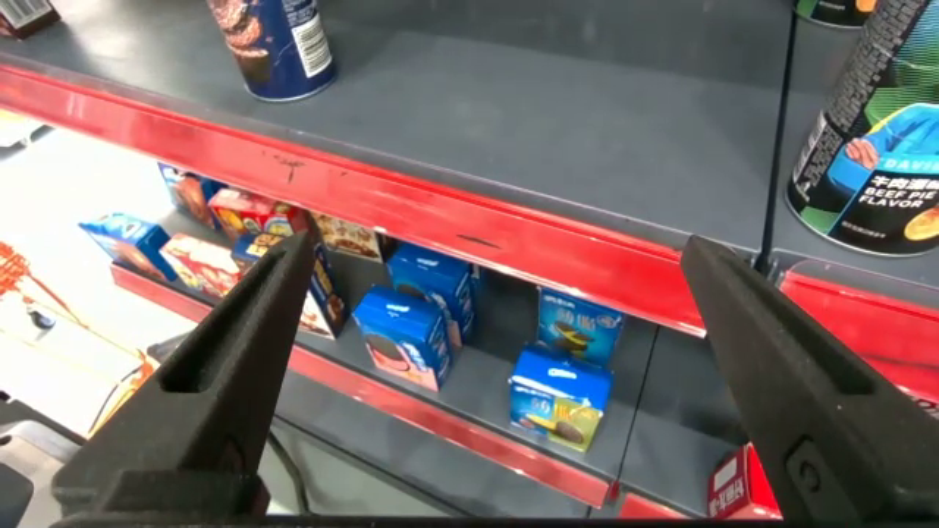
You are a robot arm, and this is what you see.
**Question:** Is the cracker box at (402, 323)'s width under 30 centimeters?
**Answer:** Yes.

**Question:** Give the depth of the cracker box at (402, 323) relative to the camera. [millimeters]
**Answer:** About 536 millimeters.

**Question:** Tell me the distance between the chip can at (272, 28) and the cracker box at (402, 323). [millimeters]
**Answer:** About 325 millimeters.

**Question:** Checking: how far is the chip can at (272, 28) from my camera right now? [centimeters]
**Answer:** About 29.2 centimeters.

